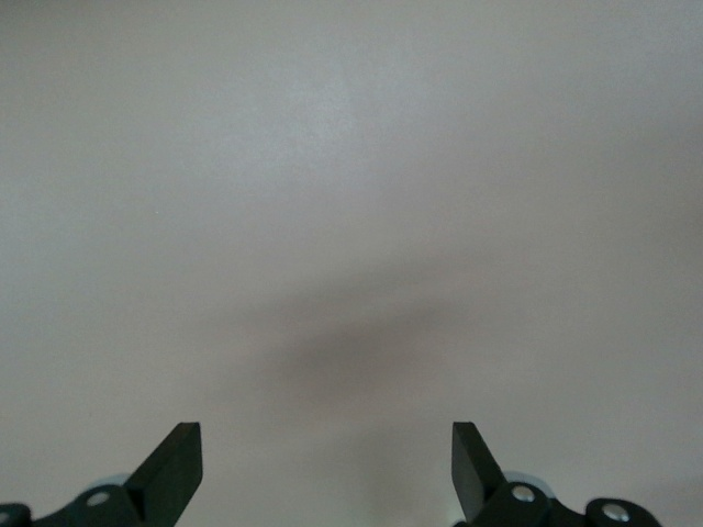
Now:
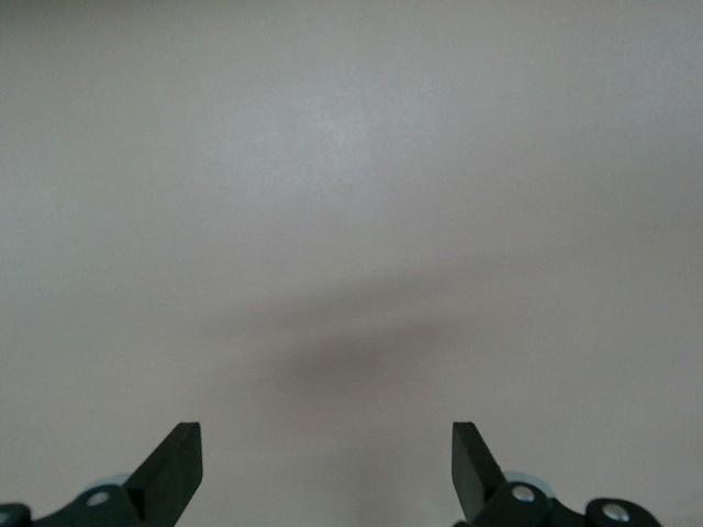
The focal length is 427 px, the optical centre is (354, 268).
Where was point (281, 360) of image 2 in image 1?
[281, 355]
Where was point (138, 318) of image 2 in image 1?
[134, 318]
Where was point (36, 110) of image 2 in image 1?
out of view
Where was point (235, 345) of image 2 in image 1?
[233, 341]
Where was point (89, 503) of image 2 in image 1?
on the gripper
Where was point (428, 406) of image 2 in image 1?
[433, 396]
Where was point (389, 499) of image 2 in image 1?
[397, 491]
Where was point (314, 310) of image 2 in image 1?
[312, 302]
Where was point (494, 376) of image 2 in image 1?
[499, 362]
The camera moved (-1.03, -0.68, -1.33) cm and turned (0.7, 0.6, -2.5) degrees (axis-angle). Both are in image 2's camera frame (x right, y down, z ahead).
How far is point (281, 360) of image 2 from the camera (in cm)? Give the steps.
Same point in image 1: (281, 355)
Lens distortion: small
Corrected for the turn = (281, 355) rotated by (-0.7, -0.6, 2.5) degrees = (272, 357)
Disparity in x = 272 - 281 = -9 px, too small to triangulate
Depth by eye: about 58.6 cm
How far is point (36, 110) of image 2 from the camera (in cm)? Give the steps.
Same point in image 1: out of view, so can't triangulate
Depth by eye: about 52.3 cm
